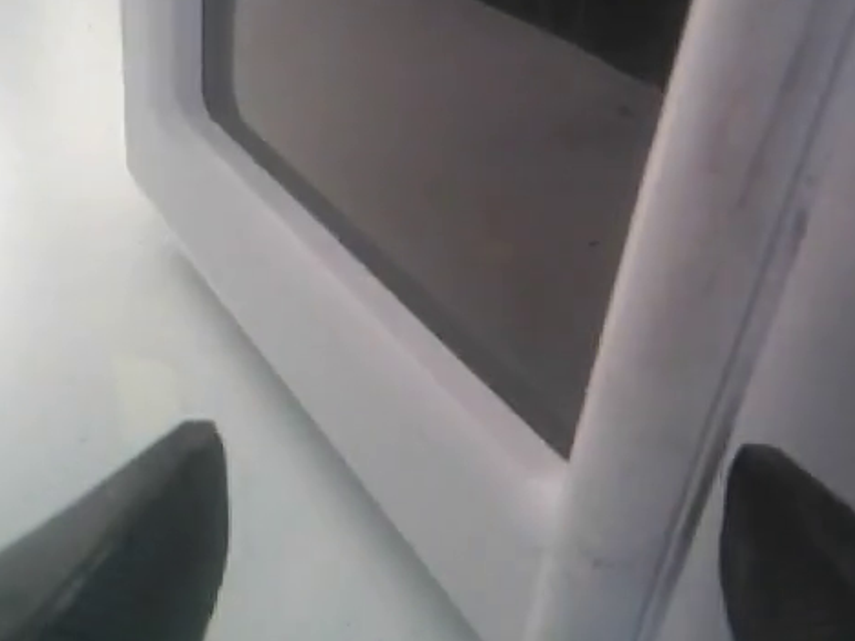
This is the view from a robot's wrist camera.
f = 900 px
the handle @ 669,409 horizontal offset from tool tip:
right: 2.8 centimetres
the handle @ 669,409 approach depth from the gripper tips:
1.5 centimetres
